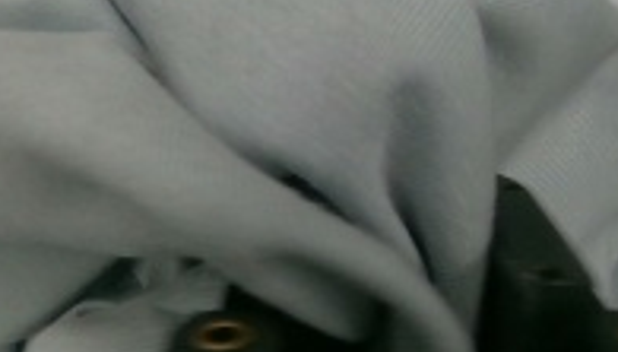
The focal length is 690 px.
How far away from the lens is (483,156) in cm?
8.5

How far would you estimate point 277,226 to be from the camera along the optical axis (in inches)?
2.99

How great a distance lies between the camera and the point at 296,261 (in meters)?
0.08

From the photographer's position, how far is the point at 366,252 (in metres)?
0.08

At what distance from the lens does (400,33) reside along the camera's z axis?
0.08 metres

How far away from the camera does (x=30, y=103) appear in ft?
0.27

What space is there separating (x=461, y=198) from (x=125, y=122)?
0.04 m

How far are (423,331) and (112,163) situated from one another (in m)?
0.04

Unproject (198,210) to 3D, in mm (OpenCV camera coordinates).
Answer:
(-12, 4, 77)

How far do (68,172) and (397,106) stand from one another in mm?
40

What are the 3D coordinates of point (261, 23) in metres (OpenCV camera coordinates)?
(-0.006, -0.018, 0.083)

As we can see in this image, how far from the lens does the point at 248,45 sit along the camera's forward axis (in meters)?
0.08

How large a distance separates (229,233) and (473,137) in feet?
0.10

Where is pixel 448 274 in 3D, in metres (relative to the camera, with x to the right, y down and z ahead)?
(0.018, 0.012, 0.086)

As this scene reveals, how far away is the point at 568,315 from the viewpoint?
75 millimetres

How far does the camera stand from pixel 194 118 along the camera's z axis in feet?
0.27

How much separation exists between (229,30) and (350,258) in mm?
31
